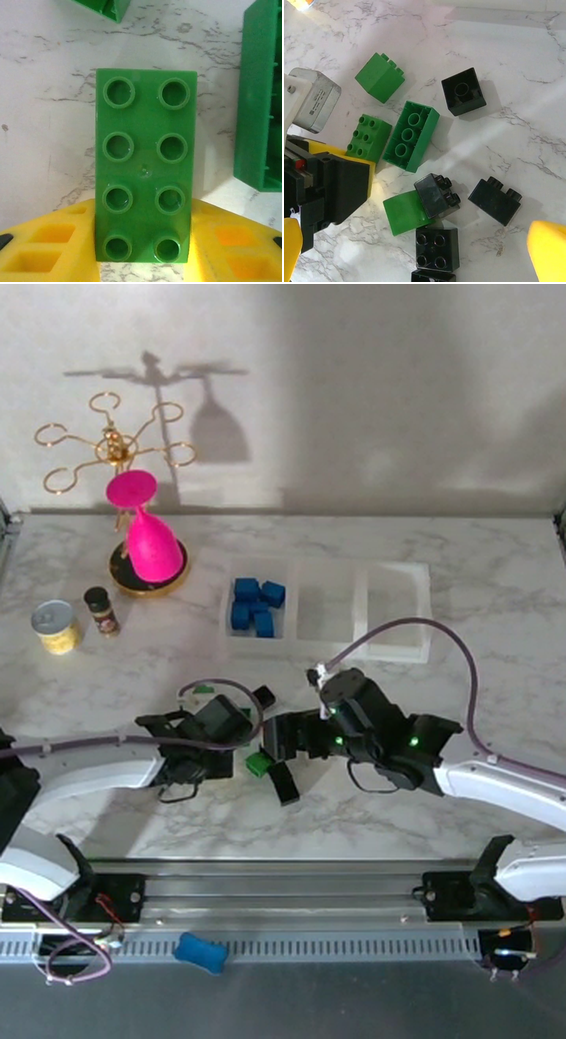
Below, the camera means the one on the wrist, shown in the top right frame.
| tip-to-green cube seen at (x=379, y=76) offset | 3.8 centimetres to the left, 3.4 centimetres up, 18.1 centimetres forward |
